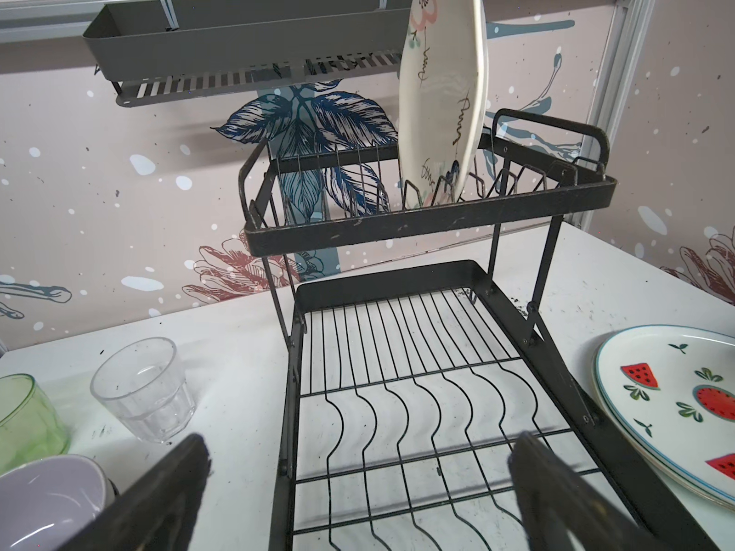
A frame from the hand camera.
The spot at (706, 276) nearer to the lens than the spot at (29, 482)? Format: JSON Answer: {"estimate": false}
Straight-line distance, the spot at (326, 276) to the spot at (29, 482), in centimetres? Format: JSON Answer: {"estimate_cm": 48.2}
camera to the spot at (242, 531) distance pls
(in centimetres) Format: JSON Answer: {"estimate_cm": 28.4}
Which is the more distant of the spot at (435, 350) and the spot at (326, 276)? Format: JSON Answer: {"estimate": "spot at (326, 276)"}
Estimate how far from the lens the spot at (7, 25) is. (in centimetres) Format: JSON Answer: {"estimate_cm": 34.1}
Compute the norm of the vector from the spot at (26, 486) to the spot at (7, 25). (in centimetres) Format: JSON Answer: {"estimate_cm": 47.0}
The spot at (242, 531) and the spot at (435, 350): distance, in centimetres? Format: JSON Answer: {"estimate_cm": 27.3}
